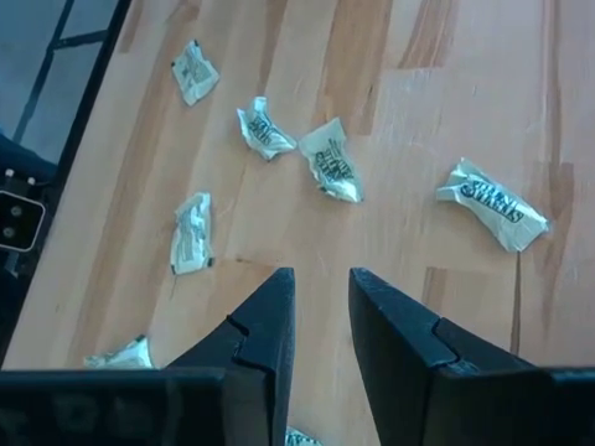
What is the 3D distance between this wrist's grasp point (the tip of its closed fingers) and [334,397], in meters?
0.135

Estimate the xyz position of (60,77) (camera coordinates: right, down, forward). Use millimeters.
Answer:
(-1166, -716, 1944)

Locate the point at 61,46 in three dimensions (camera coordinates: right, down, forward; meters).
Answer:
(-1.210, -0.906, 2.026)

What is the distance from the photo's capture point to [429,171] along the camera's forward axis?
237 millimetres

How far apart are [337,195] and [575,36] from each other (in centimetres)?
16.1

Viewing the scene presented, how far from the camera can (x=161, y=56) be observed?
361 millimetres

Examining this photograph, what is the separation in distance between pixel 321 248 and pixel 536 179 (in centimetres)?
12.3

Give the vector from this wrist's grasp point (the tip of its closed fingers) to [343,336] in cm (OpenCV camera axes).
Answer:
(1.7, 4.6, 11.8)

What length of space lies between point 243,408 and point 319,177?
22.2 centimetres

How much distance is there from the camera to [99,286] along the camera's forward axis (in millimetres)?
308

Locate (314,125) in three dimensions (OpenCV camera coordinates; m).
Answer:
(0.011, -0.067, 0.277)

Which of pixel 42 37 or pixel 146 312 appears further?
pixel 42 37

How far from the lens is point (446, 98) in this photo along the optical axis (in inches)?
9.70

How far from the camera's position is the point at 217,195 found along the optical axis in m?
0.290

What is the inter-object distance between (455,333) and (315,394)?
0.172m

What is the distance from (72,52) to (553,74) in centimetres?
228.6

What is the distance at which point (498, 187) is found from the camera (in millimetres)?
213

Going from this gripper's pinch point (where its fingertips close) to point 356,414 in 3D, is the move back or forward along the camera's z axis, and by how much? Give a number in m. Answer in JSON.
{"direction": "forward", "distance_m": 0.104}

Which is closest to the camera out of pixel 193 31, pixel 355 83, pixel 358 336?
pixel 358 336

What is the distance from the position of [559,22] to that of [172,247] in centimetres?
28.0

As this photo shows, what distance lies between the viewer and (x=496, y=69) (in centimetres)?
24.0

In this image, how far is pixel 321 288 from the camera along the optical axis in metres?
0.241

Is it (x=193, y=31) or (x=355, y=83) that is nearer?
(x=355, y=83)

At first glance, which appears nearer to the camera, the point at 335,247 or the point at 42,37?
the point at 335,247

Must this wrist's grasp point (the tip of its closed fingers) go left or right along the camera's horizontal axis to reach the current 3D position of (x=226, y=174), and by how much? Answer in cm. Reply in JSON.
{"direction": "left", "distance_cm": 6.1}

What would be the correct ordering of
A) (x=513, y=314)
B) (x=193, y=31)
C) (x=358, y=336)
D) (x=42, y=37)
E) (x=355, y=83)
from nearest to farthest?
(x=358, y=336)
(x=513, y=314)
(x=355, y=83)
(x=193, y=31)
(x=42, y=37)

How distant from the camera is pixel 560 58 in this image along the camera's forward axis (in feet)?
0.746
